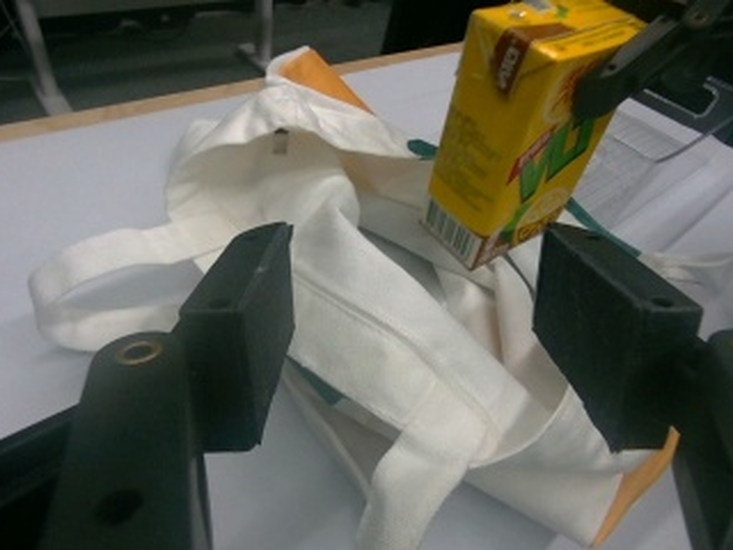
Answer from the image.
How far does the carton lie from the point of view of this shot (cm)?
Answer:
18.0
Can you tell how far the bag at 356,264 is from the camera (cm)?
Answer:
19.8
